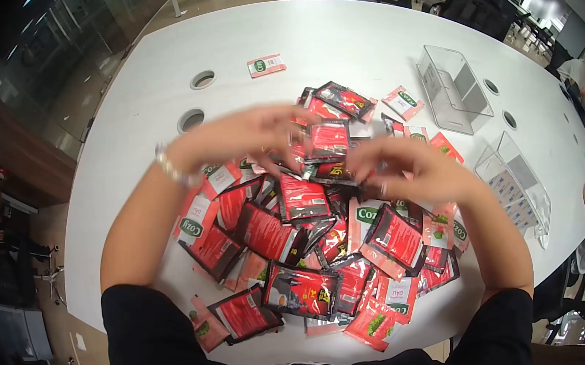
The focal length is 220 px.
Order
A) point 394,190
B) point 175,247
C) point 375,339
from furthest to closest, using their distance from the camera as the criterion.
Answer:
point 175,247, point 375,339, point 394,190

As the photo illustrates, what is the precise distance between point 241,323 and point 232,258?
0.09 metres

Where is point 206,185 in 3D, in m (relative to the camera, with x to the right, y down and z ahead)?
(-0.137, 0.004, 0.335)

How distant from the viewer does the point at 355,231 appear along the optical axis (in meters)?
0.27

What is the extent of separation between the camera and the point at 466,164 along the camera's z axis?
0.32m

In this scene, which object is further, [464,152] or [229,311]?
[464,152]

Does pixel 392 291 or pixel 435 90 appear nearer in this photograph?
pixel 392 291

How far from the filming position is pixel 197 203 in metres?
0.32

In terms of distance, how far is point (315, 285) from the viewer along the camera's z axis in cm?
26.1

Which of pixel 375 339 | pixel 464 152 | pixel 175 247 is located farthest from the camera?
pixel 464 152

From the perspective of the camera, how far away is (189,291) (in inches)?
10.82

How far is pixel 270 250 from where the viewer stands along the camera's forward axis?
0.909 feet

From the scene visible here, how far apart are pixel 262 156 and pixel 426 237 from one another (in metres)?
0.26

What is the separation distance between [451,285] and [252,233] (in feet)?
1.04

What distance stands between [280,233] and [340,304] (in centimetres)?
12.2

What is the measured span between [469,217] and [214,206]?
0.34 meters

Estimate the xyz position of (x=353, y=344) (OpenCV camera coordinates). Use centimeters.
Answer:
(8.2, 22.3, 23.7)

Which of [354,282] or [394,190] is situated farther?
[354,282]

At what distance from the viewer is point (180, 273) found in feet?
0.94

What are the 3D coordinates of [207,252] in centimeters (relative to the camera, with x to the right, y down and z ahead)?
(-12.4, 9.9, 29.2)

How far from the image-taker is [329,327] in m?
0.25

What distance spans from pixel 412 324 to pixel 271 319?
205 mm

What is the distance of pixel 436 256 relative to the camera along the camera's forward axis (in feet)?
0.87
